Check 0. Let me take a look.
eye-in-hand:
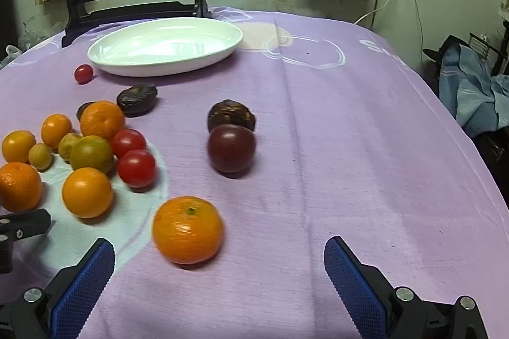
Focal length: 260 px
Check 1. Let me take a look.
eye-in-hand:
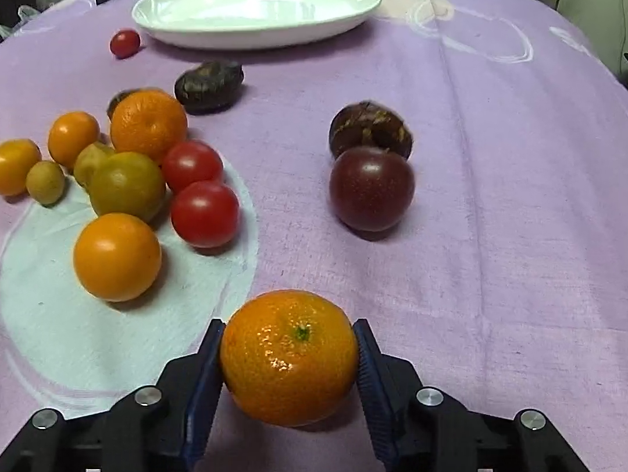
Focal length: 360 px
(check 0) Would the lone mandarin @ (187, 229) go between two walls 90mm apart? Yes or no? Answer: Yes
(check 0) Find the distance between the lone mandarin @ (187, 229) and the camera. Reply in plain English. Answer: I'd estimate 141mm.
